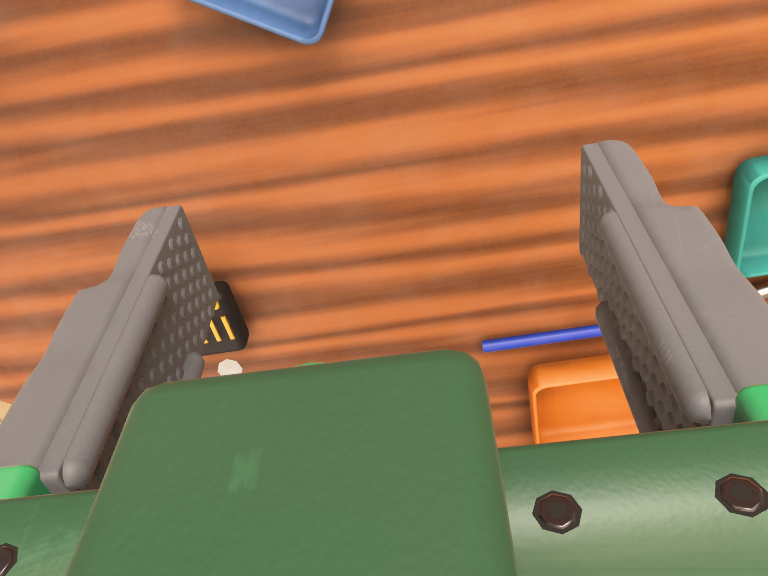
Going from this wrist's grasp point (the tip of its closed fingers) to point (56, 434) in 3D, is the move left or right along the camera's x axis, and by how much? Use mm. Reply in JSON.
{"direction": "left", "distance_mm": 50}

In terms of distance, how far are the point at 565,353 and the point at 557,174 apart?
0.202 metres

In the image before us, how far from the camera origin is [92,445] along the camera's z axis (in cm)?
10.1

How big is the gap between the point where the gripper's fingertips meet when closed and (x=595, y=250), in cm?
4.8

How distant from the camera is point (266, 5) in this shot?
1.461ft

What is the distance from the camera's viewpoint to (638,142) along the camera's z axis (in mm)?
514

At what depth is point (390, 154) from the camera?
52.0cm

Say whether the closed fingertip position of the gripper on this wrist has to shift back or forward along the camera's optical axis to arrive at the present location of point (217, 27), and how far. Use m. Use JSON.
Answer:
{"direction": "forward", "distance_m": 0.303}

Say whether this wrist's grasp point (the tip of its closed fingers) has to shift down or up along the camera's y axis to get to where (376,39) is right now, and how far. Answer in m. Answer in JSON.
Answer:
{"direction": "up", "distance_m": 0.160}

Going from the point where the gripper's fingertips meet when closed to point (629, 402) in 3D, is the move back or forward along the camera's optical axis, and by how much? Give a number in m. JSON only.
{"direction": "back", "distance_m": 0.039}

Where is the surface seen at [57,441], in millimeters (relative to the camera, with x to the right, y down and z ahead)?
(-49, 23, 100)

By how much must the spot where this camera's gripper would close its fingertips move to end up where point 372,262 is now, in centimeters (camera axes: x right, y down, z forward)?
(-1.0, -0.8, 42.7)

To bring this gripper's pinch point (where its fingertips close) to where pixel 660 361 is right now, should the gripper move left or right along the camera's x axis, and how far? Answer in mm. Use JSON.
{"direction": "right", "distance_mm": 40}

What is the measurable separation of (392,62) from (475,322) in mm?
260

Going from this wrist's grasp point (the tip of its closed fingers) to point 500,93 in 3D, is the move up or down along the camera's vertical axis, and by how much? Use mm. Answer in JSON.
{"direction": "up", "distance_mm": 129}

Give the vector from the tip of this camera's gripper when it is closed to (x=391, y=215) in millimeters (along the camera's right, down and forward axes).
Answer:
(6, -46, 397)

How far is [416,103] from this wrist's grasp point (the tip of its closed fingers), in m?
0.359

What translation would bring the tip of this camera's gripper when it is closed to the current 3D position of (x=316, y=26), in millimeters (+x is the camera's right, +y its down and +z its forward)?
(-46, -162, 290)

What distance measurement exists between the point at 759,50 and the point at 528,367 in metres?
0.339

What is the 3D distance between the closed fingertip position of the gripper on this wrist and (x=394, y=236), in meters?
0.411
